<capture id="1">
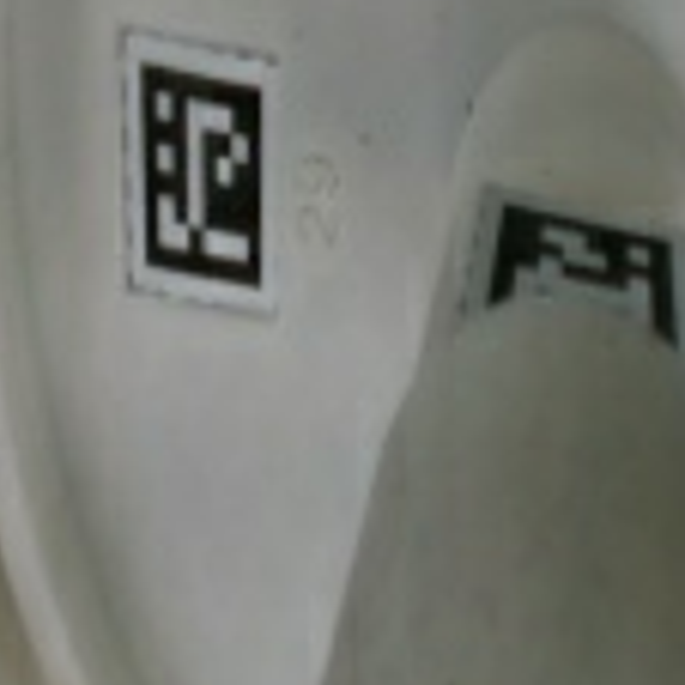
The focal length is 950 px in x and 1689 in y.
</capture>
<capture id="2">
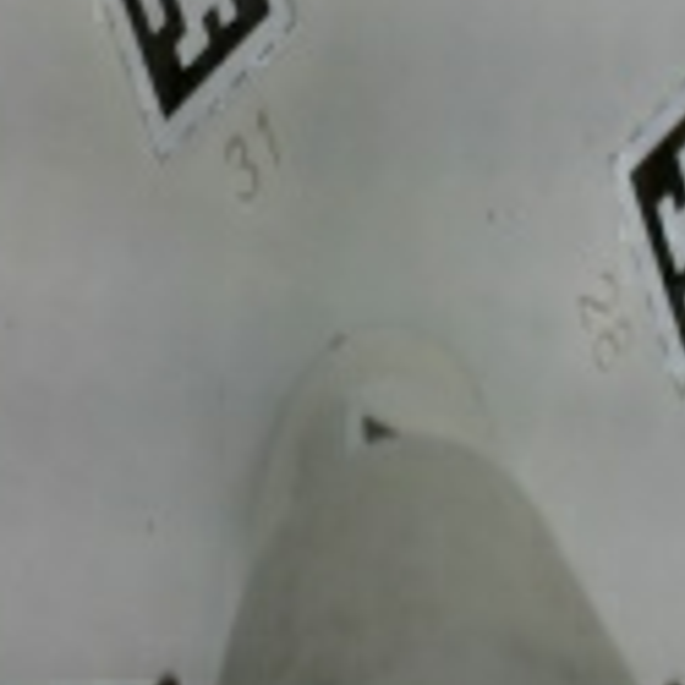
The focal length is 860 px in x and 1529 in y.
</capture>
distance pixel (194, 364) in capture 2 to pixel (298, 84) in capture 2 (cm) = 3.1
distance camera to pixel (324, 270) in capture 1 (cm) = 16.5
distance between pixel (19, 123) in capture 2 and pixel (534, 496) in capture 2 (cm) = 9.1
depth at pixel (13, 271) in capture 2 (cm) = 14.2
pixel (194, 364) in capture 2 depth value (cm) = 14.4
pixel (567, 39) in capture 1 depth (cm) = 14.7
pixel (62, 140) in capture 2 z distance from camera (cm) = 14.0
